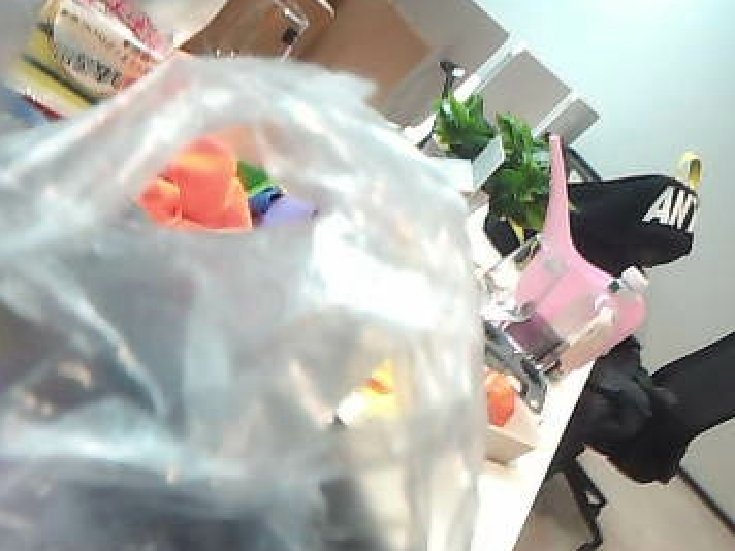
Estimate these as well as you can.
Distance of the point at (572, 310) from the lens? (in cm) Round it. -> Close to 140 cm.
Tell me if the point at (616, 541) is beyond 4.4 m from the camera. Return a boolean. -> False
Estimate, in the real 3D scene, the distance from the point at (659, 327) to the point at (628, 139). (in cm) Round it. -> Straight line: 89 cm.
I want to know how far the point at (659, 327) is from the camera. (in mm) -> Approximately 4300 mm.
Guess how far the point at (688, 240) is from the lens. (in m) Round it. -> Somewhere near 1.95 m.
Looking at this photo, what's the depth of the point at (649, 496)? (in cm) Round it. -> 400 cm from the camera.
